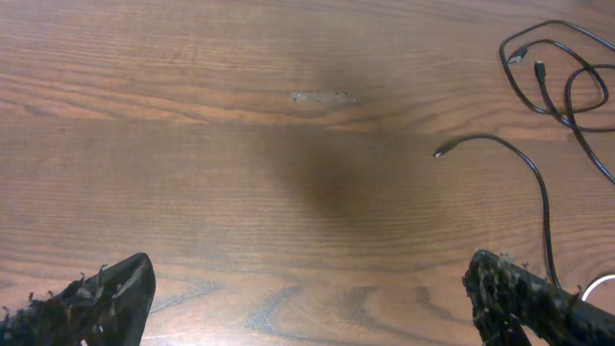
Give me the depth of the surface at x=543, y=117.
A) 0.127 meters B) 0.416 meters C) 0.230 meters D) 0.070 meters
B
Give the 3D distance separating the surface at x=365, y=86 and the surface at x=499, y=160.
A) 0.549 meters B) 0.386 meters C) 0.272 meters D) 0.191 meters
D
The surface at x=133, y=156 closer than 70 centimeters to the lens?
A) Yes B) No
A
